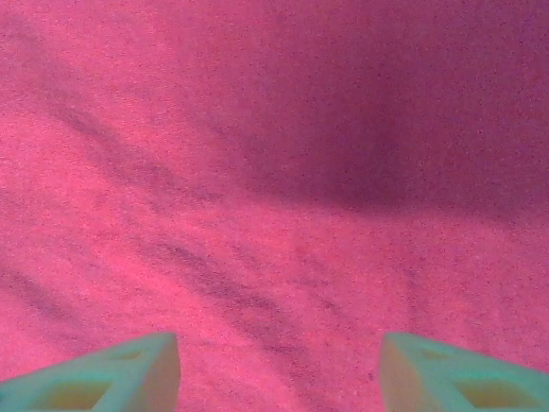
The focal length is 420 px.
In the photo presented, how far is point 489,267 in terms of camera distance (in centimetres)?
14.6

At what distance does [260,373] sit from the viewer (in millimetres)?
158

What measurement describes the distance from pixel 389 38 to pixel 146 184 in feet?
0.336

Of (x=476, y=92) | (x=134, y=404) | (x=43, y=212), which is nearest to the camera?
(x=134, y=404)

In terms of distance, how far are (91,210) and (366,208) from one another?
10.4cm

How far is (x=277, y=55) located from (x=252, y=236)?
66 millimetres

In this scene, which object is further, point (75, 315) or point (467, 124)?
point (75, 315)

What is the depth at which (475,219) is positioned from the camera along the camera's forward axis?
0.476 ft

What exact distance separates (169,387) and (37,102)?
127 millimetres

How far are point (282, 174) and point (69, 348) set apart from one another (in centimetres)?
11.0

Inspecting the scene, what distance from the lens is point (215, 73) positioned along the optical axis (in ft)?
0.494

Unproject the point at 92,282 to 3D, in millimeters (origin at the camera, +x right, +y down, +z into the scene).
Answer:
(-71, 30, 162)

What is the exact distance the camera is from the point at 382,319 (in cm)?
15.1

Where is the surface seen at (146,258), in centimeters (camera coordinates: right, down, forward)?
(-4.9, 2.0, 15.9)

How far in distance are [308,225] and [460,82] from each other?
0.072 meters

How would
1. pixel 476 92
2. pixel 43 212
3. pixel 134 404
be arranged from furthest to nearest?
pixel 43 212 > pixel 476 92 > pixel 134 404

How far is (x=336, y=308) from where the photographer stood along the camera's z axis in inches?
6.02

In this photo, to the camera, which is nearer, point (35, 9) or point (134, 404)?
point (134, 404)

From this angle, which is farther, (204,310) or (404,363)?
(204,310)

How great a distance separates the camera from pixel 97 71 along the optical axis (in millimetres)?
155

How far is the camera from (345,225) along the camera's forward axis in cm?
15.0

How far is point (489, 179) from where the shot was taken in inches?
5.65

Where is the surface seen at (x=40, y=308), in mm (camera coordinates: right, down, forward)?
(-94, 41, 166)
